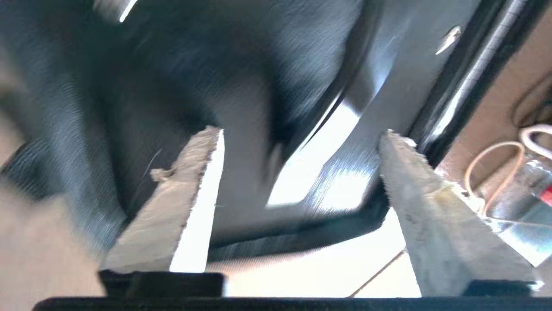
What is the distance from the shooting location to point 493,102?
44.6 centimetres

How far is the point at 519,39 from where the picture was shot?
14.80 inches

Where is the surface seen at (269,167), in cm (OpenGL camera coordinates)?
(-0.9, -1.2, -35.9)

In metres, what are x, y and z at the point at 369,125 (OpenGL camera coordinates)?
(0.125, 0.043, -0.373)

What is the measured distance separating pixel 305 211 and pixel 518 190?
0.591 metres

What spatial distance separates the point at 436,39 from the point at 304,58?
176 mm

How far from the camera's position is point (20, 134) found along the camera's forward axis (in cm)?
23.0

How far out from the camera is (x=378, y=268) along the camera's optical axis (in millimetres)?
668

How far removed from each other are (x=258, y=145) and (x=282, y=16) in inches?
5.62

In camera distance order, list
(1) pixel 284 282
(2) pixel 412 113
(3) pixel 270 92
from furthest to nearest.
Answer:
(1) pixel 284 282
(2) pixel 412 113
(3) pixel 270 92

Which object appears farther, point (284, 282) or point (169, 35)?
point (284, 282)

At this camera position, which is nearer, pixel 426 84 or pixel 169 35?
pixel 169 35

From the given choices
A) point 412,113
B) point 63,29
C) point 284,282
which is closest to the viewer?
point 63,29

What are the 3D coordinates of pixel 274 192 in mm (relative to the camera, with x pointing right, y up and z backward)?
(-3, -48, -390)

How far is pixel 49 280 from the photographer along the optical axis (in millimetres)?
332

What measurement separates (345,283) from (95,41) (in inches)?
25.60

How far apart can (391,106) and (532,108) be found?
321 millimetres

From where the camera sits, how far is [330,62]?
0.304 m

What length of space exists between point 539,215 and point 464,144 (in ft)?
1.906

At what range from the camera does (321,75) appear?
0.311 metres

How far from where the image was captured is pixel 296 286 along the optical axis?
1.860ft

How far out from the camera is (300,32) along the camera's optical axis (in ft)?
0.894

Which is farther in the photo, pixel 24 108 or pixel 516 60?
pixel 516 60
